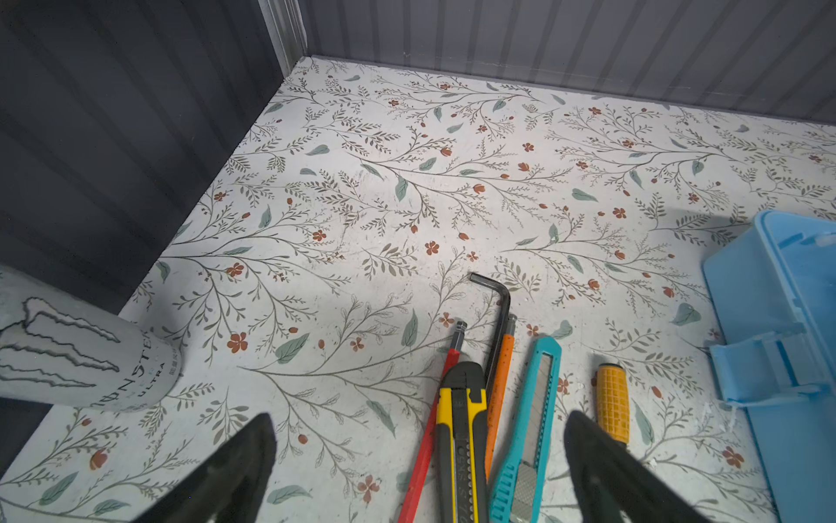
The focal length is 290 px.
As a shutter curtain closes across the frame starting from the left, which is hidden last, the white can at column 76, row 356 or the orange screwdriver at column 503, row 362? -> the orange screwdriver
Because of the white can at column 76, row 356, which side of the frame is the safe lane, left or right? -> right
